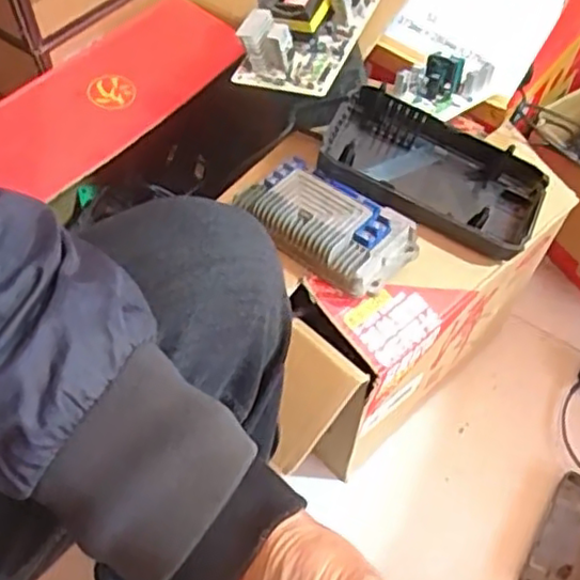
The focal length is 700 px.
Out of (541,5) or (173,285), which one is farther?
(541,5)

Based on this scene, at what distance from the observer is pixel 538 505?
83.0 centimetres

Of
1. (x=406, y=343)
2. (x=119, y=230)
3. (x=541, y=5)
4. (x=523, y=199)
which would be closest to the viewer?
(x=119, y=230)

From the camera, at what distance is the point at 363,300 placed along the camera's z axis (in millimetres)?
641

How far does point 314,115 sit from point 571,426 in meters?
0.510

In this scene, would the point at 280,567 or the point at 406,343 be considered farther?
the point at 406,343

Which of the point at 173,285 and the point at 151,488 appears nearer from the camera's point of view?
the point at 151,488

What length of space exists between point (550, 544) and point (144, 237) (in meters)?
0.639

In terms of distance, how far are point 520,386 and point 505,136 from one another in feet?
1.163

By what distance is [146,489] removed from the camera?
0.306 metres

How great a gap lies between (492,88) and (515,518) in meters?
0.509

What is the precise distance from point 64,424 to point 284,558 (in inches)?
4.20

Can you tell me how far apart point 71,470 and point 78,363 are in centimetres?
4.5

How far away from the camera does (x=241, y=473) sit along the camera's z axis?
0.318m

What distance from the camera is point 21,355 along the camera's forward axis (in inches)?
11.96

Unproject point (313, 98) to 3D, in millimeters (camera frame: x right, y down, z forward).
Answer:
(25, -203, 735)

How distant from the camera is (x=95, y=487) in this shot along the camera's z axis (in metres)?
0.308

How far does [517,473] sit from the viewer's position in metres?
0.856

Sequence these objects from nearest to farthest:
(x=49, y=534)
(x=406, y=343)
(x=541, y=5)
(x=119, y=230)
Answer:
(x=49, y=534) < (x=119, y=230) < (x=406, y=343) < (x=541, y=5)

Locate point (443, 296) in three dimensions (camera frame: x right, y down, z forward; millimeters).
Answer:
(146, 6, 659)

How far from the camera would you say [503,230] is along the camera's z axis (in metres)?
0.704

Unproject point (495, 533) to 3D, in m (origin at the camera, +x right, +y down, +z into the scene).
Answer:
(0.238, 0.281, 0.814)

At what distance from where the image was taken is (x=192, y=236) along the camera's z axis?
39.3 centimetres
